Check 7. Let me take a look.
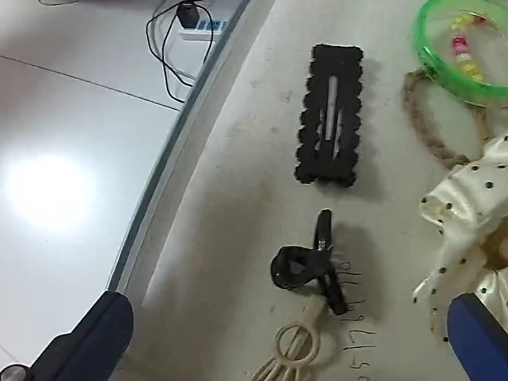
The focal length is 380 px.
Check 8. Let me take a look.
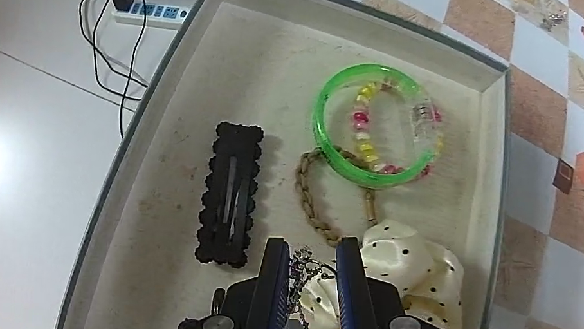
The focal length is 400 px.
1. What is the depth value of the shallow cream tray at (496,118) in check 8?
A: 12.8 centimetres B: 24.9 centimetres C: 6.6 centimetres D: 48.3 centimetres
B
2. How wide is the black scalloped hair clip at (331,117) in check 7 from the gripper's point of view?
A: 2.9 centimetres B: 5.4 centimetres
A
